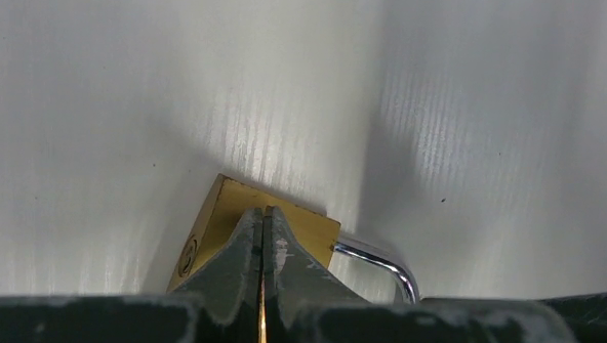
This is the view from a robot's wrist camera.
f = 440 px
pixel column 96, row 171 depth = 142mm
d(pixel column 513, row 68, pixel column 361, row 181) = 85mm
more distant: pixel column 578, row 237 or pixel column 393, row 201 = pixel column 578, row 237
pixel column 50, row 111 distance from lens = 133mm
